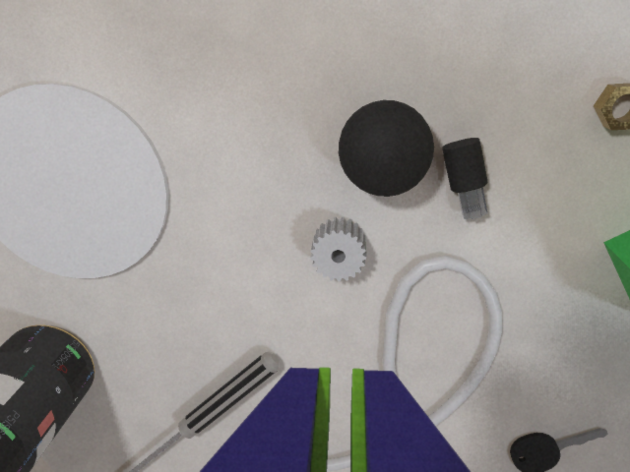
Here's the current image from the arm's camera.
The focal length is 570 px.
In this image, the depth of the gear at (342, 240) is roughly 27.8 centimetres.
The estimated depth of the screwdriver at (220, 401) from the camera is 32.8 centimetres.
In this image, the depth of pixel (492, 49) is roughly 25.8 centimetres.
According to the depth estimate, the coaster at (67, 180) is 29.4 centimetres from the camera.
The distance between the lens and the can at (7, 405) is 27.1 centimetres.
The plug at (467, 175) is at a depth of 26.7 centimetres.
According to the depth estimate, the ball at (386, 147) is 23.6 centimetres from the camera.
